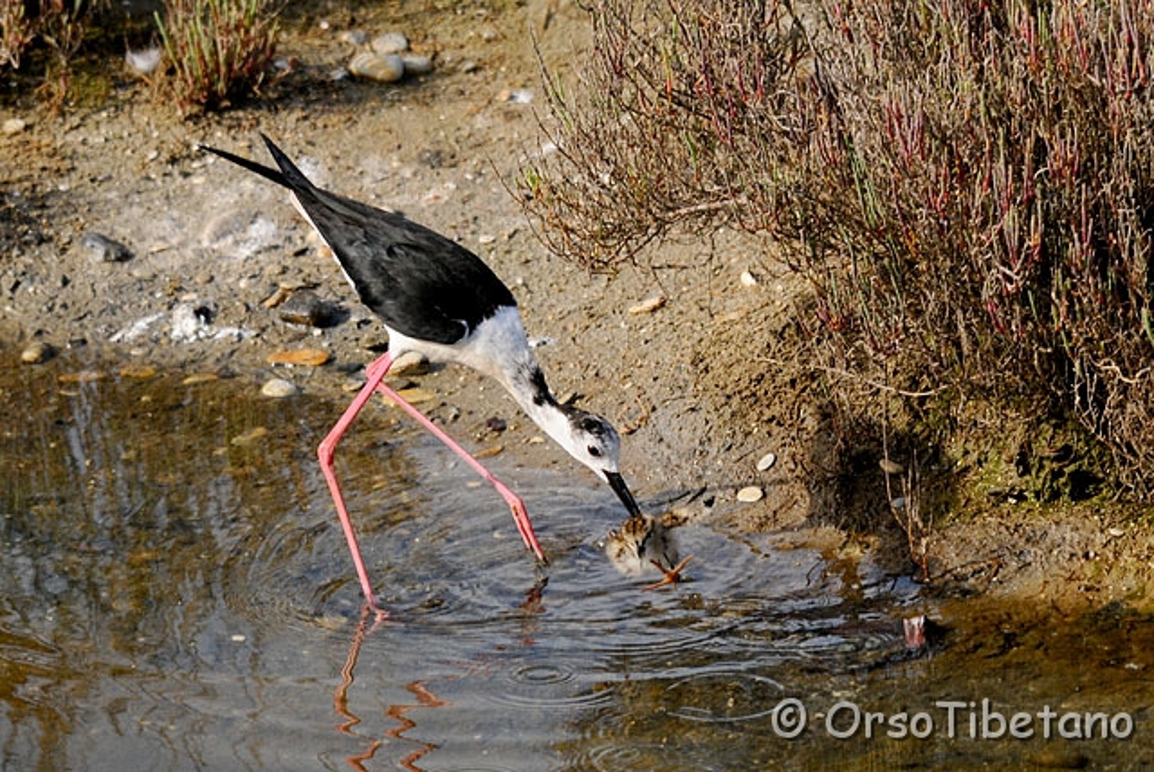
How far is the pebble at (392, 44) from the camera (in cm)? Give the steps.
Opposite edges: (370, 43), (409, 43)
Physical span ≈ 18.8 cm
Span in the image = 409 - 370 = 39 px
Focal length ≈ 3260 px
Depth = focal length × physical span / span in the image = 3260 × 18.8 / 39 = 1571.5 cm
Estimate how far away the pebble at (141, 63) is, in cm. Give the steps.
Opposite edges: (124, 58), (161, 58)
Physical span ≈ 16.9 cm
Span in the image = 161 - 124 = 37 px
Depth = focal length × physical span / span in the image = 3260 × 16.9 / 37 = 1489.0 cm
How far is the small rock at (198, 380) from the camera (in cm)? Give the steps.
Opposite edges: (181, 381), (218, 375)
Physical span ≈ 14.5 cm
Span in the image = √((218 - 181)² + (381 - 375)²) = 37 px
Depth = focal length × physical span / span in the image = 3260 × 14.5 / 37 = 1277.6 cm
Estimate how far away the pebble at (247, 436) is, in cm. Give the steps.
Opposite edges: (231, 445), (267, 429)
Physical span ≈ 14.2 cm
Span in the image = √((267 - 231)² + (445 - 429)²) = 39 px
Depth = focal length × physical span / span in the image = 3260 × 14.2 / 39 = 1187.0 cm
